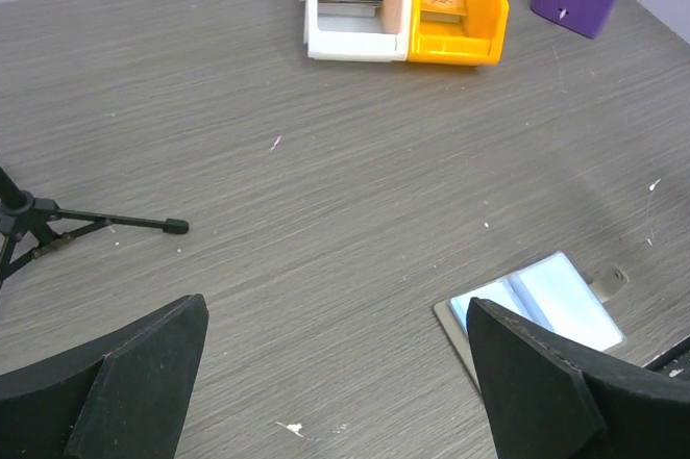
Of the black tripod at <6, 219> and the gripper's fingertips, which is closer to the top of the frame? the black tripod at <6, 219>
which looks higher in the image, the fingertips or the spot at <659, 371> the fingertips
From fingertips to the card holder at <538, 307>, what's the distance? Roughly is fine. about 321 millimeters
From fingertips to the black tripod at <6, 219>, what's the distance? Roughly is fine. about 314 millimeters
